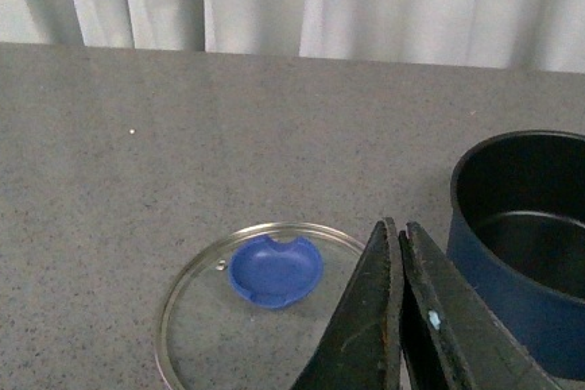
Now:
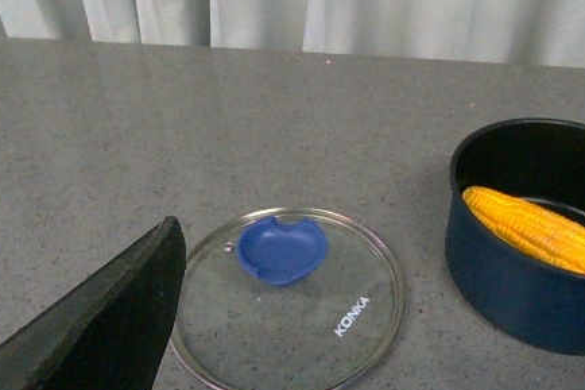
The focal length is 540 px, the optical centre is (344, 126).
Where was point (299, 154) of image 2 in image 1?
[295, 165]
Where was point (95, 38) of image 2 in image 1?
[87, 43]
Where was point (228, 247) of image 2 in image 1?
[220, 266]
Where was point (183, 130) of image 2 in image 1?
[177, 139]
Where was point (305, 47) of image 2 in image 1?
[301, 52]
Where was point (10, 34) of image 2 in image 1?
[0, 39]
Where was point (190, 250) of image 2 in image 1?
[182, 268]
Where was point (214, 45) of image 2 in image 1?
[209, 49]
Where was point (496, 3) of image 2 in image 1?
[497, 7]
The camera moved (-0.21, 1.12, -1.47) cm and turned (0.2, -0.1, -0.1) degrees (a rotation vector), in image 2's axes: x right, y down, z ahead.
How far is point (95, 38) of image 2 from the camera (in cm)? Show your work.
Same point in image 1: (87, 43)
Lens distortion: small
With the camera's turn undone = (87, 43) rotated by (-0.2, 0.1, 0.1) degrees = (88, 45)
Shift in x = 88 - 95 = -7 px, too small to triangulate
Depth ≈ 73.9 cm
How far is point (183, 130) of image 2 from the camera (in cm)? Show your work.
Same point in image 1: (177, 139)
Lens distortion: small
With the camera's turn undone = (177, 139) rotated by (-0.2, 0.1, 0.1) degrees = (178, 141)
Shift in y = 141 - 130 = 11 px
Pixels from centre = 141 - 126 = 15 px
Depth = (focal length × move down - pixels from centre × move ahead) / shift = (540 × 1.12 - 15 × (-1.47)) / 11 = (604.8 - (-22.05)) / 11 = 626.85 / 11 = 57.0 cm
